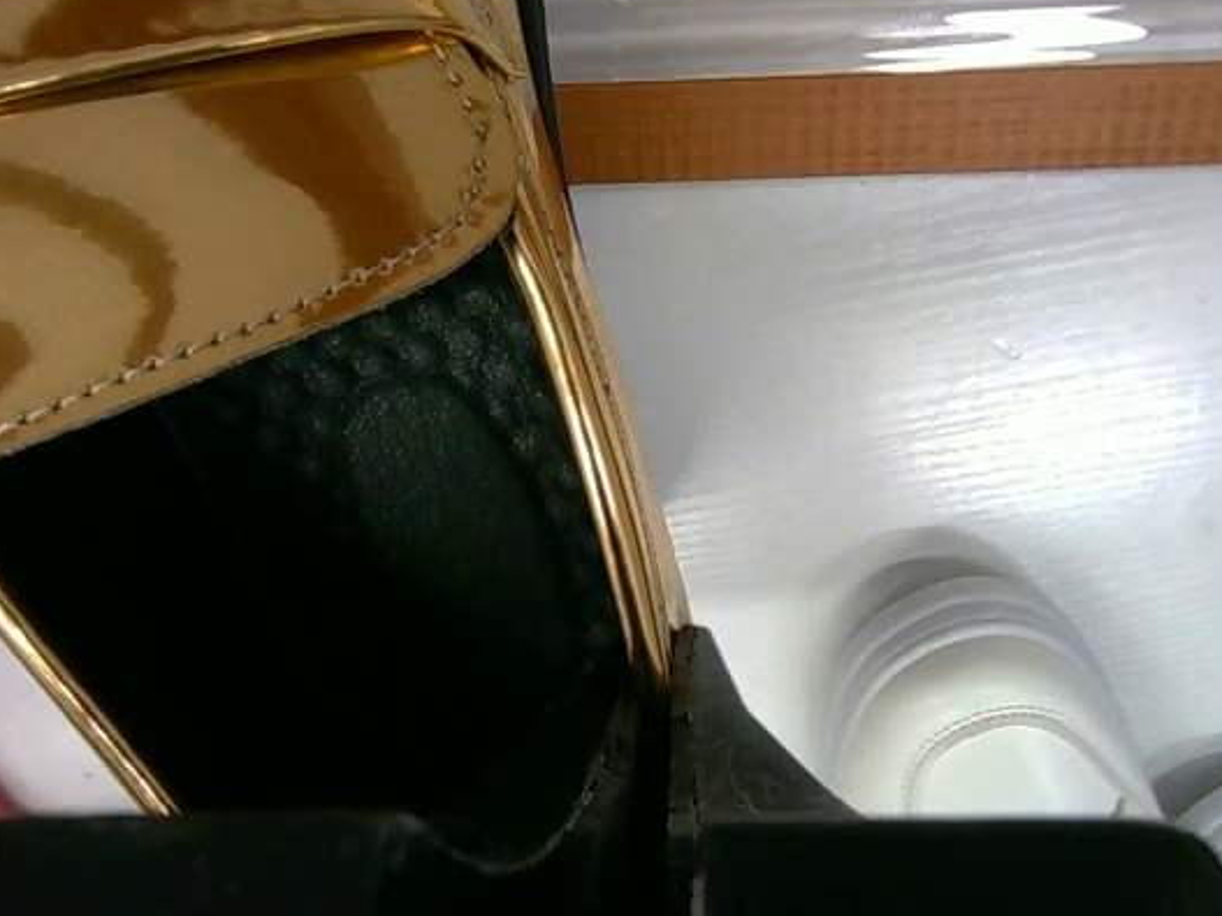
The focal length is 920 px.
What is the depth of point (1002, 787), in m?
0.229
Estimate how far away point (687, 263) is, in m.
0.225
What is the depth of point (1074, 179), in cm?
21.6
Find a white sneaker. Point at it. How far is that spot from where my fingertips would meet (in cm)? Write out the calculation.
Where the fingertips would meet: at (665, 651), depth ≈ 14.9 cm
White sneaker: at (975, 710), depth ≈ 22.4 cm
Forward = object depth − fingertip depth = 22.4 − 14.9 = 7.5 cm
Right of the fingertips ≈ 7.3 cm
Down from the fingertips ≈ 2.4 cm
Distance = √(forward² + right² + down²) = √(7.5² + 7.3² + 2.4²) = 10.7 cm
